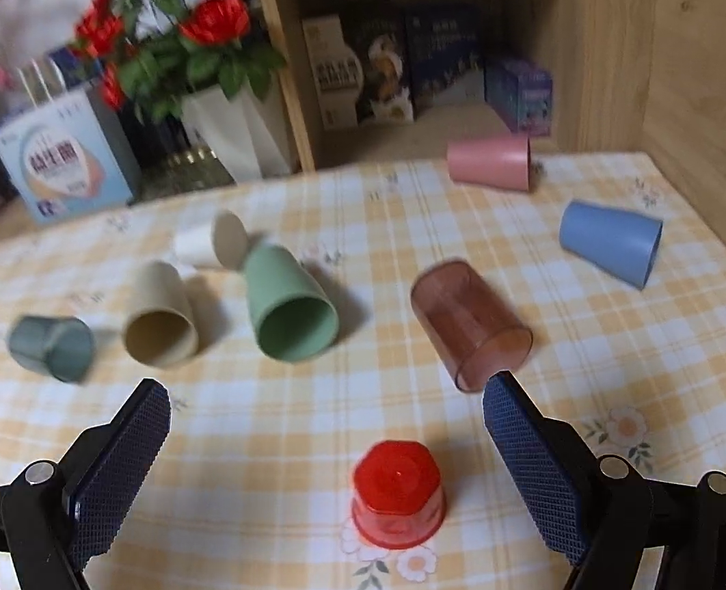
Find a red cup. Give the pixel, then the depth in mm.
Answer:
(398,498), 213 mm

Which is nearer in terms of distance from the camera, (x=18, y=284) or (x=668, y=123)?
(x=668, y=123)

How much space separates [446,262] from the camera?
0.35 metres

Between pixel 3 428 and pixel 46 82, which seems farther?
pixel 46 82

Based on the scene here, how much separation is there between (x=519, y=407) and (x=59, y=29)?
113.2cm

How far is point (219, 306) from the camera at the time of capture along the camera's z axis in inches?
16.91

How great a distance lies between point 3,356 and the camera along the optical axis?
40.8cm

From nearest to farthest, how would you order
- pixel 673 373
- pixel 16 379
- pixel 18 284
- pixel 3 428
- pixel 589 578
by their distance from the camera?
pixel 589 578
pixel 673 373
pixel 3 428
pixel 16 379
pixel 18 284

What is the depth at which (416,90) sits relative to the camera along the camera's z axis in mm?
770

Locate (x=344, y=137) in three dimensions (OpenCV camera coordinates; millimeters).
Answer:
(-30, -284, 731)

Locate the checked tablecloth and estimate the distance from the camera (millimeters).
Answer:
(262,467), 300 millimeters

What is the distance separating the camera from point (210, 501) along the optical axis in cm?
28.1

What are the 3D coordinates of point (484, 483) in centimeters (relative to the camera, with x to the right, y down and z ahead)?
(8.8, 13.4, 27.3)

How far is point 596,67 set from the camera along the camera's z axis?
47.5 centimetres

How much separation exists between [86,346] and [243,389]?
200 millimetres

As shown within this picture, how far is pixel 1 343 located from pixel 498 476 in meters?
0.62

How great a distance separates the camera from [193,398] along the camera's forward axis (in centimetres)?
35.0

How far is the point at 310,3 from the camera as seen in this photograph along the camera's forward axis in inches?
26.99

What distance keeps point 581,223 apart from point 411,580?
355 millimetres
